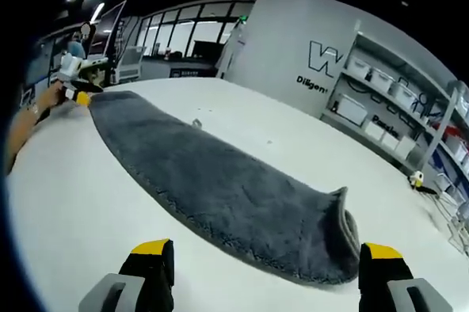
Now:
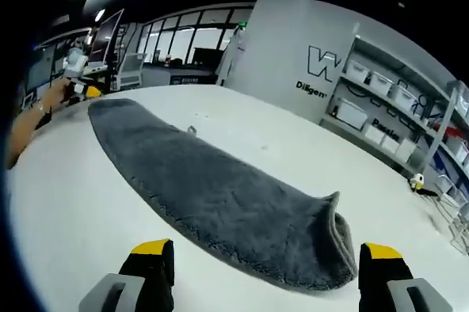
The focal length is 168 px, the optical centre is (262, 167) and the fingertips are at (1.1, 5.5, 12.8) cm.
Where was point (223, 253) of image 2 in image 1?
[238, 250]
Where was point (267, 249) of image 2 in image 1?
[281, 245]
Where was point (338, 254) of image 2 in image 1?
[349, 249]
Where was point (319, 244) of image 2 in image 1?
[330, 239]
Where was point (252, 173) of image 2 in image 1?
[261, 167]
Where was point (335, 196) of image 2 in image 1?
[343, 191]
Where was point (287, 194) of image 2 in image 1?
[296, 189]
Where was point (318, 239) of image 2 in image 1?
[329, 234]
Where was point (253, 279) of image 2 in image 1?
[267, 275]
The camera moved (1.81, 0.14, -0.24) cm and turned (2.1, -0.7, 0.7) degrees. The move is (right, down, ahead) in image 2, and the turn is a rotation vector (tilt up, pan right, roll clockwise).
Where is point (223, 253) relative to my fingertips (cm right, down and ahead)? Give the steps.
In image 1: (238, 250)
Lens distortion: too large to triangulate
Depth: about 15.2 cm
Right of the camera: about -3.9 cm
Down from the camera: about 8.8 cm
Offset = (right, down, depth) - fingertips = (-3.9, 8.8, 15.2) - (1.1, 5.5, 12.8) = (-5.0, 3.3, 2.4) cm
Is that point where the fingertips would close? no
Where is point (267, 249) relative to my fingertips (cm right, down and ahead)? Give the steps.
In image 1: (281, 245)
Lens distortion: too large to triangulate
Depth: about 17.1 cm
Right of the camera: about 0.6 cm
Down from the camera: about 9.0 cm
Offset = (right, down, depth) - fingertips = (0.6, 9.0, 17.1) - (1.1, 5.5, 12.8) = (-0.5, 3.5, 4.3) cm
Is that point where the fingertips would close? no
